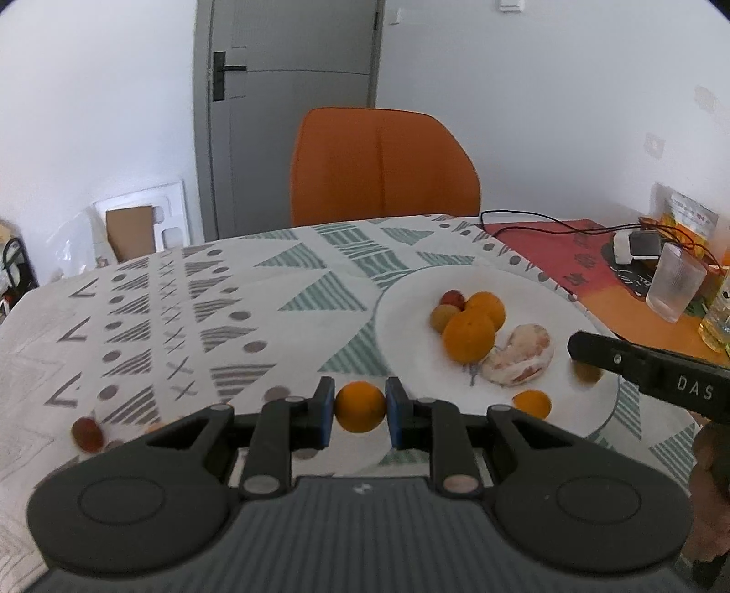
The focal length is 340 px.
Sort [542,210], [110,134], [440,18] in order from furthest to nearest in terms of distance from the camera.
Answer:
[110,134], [440,18], [542,210]

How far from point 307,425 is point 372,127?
0.754 meters

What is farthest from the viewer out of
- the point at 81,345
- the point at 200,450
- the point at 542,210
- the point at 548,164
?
the point at 542,210

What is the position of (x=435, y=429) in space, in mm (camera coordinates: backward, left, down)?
(-86, -20, 33)

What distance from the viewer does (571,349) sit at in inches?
7.02

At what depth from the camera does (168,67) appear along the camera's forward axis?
99.9 centimetres

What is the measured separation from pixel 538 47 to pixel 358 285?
37.73 inches

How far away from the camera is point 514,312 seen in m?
0.304

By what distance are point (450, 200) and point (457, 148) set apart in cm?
13.8

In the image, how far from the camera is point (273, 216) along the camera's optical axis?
162.7 centimetres

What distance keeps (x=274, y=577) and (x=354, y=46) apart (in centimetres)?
181.0

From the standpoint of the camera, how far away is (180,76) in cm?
105.3

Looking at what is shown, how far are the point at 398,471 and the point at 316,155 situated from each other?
0.592 metres

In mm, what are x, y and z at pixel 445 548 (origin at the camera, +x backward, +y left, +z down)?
(-42, -13, 38)

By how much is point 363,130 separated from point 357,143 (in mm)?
43

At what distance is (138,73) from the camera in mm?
943

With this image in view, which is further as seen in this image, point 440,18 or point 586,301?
point 440,18

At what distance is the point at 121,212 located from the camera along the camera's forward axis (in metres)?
1.211

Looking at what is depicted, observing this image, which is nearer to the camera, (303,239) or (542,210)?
(303,239)

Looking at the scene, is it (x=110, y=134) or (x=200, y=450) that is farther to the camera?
(x=110, y=134)

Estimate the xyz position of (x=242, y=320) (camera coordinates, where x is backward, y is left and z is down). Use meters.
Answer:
(-0.285, 0.105, 0.013)

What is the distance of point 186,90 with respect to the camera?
110.3 centimetres

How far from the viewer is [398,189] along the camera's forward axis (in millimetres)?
764
